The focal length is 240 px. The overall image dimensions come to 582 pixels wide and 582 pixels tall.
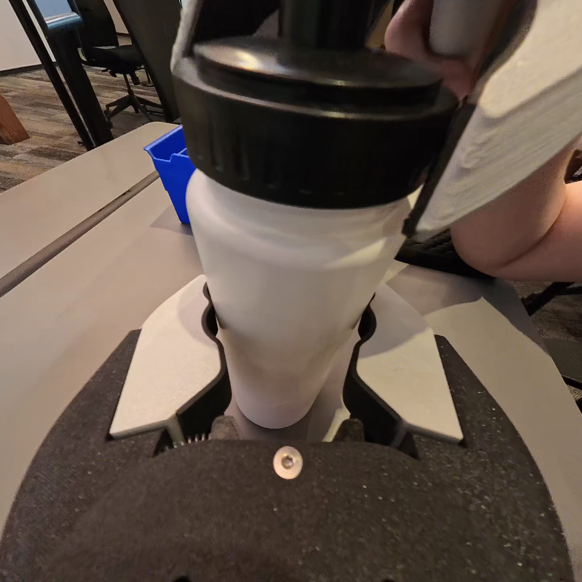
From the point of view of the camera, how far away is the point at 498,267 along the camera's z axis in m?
0.30

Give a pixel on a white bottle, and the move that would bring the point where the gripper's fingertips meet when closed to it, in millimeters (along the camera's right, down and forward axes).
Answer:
[289, 299], offset (1, 10, -72)

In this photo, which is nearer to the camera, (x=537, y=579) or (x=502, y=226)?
(x=537, y=579)

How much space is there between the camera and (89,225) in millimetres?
340

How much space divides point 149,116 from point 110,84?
1.77 metres

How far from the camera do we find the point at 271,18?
0.07 meters

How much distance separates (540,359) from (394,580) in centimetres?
33.8

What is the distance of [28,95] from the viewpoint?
9.254 ft

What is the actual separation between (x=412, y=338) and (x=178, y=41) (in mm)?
114

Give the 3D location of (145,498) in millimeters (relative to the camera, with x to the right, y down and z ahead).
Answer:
(-26, 37, 44)

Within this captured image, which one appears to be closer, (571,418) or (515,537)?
(515,537)

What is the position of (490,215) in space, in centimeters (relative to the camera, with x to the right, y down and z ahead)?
(20.3, -7.6, 24.8)

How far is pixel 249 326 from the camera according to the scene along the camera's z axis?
0.09 m

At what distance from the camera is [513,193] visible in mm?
223

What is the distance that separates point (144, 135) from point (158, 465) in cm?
72.7

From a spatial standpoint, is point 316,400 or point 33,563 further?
point 316,400

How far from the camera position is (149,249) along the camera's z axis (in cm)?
31.9

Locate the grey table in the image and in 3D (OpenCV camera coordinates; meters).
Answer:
(78, 283), at (-0.237, -0.008, 0.273)

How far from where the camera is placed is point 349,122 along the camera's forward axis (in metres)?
0.04
